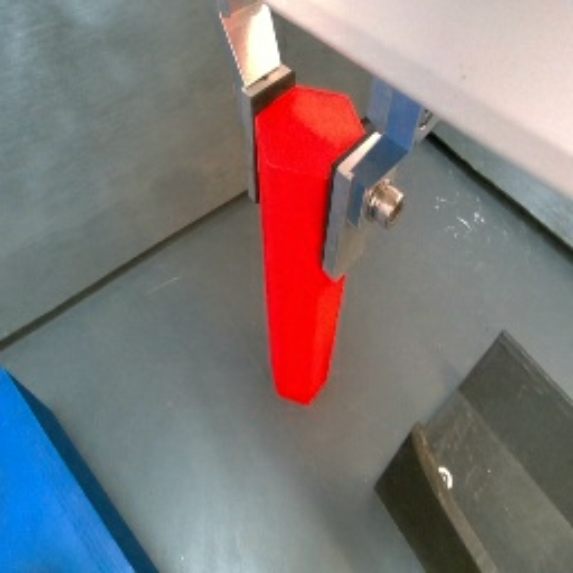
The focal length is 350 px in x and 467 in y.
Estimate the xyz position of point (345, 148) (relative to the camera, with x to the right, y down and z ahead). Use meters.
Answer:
(0.023, -0.037, 0.123)

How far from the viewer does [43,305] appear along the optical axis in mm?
261

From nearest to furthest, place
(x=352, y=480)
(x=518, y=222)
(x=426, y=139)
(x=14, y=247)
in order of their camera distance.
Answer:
(x=352, y=480) < (x=14, y=247) < (x=518, y=222) < (x=426, y=139)

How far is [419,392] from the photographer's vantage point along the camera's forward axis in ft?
0.786

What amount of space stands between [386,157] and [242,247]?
0.663 ft

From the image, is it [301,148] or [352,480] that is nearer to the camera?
[301,148]

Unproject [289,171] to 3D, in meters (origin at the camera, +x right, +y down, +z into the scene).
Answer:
(0.003, -0.030, 0.118)

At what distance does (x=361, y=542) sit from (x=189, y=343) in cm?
15.1

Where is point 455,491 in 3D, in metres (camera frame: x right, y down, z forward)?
(0.104, 0.090, 0.205)

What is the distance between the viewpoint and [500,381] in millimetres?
218

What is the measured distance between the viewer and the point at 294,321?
0.572 feet

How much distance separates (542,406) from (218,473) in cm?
19.7

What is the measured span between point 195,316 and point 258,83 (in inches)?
6.63

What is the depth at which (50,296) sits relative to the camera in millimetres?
263

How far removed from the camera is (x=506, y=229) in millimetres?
306

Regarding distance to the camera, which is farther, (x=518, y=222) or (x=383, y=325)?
(x=518, y=222)

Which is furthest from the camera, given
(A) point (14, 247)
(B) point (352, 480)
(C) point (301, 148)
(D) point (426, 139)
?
(D) point (426, 139)

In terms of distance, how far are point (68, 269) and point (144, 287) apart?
0.056m

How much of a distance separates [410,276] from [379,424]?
101mm

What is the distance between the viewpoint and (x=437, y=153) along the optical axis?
35.3 centimetres

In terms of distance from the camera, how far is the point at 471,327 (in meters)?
0.262

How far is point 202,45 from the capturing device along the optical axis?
292mm

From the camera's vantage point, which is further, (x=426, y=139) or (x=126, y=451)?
(x=426, y=139)
